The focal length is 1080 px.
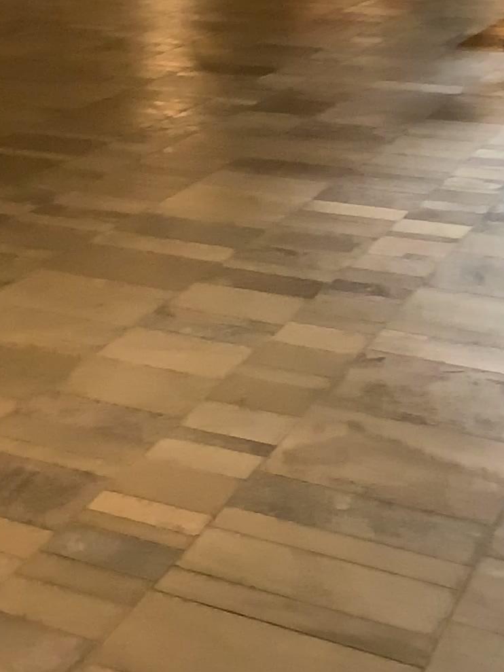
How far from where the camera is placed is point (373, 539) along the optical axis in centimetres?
244

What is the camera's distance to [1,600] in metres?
2.34

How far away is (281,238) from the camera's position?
4118 millimetres

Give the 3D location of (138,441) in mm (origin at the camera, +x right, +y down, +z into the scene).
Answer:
(-289, 270, 2865)

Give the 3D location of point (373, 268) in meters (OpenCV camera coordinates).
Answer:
(0.43, -0.24, 3.80)

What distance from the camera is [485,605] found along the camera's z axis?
2.22 m

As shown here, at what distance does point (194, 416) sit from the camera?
2965 mm

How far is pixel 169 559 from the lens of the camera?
2422 mm

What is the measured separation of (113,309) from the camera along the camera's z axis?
3.62 metres

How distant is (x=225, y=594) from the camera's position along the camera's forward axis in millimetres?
2300

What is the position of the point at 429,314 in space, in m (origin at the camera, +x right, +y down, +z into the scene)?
(0.57, -0.07, 3.44)

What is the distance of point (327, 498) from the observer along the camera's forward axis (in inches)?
102
